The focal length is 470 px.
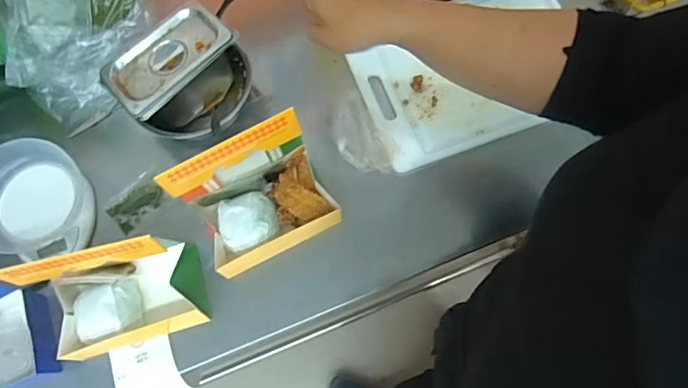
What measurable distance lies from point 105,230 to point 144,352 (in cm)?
18.0

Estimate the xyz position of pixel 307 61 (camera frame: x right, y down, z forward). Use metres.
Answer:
(-0.079, -0.286, 1.002)

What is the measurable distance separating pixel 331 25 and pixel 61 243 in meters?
0.467

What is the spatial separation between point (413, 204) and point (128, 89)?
0.423 metres

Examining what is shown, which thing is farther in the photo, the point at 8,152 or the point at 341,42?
the point at 8,152

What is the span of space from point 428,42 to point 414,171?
0.237m

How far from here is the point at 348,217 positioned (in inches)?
25.99

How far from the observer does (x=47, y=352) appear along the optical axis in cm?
58.1

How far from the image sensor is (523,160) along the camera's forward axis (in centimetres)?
67.7

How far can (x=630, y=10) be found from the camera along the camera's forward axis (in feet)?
5.564

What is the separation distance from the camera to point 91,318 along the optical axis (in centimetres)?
58.8

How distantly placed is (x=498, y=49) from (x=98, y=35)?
21.88 inches

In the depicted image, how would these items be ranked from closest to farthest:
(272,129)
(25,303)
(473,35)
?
1. (473,35)
2. (272,129)
3. (25,303)

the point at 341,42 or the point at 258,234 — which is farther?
the point at 258,234

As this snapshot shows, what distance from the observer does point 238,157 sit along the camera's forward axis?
551 mm

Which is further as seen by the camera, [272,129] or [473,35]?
[272,129]

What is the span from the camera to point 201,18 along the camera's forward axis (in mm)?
636

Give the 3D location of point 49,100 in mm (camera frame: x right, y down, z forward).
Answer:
(-447, -142, 707)

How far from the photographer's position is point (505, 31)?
457 millimetres

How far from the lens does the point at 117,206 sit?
66.9 cm

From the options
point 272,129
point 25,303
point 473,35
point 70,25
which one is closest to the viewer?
point 473,35

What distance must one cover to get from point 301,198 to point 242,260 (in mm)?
111

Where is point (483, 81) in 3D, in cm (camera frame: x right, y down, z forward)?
(14.7, -11.8, 49.1)
